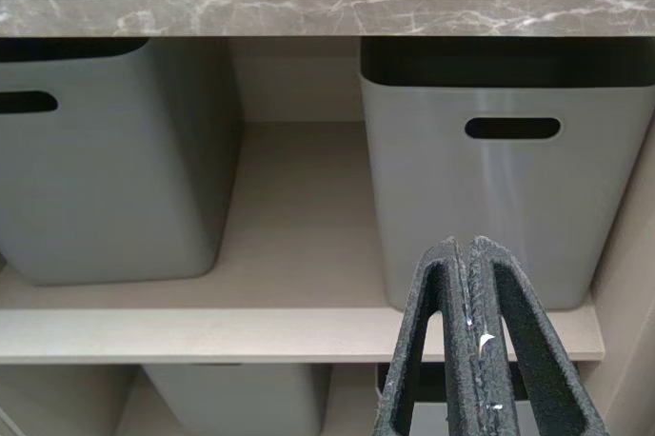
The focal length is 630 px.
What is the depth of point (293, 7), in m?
0.353
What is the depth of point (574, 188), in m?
0.574
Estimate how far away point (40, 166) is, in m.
0.601
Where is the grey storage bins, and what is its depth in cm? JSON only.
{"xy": [511, 172], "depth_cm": 55.7}
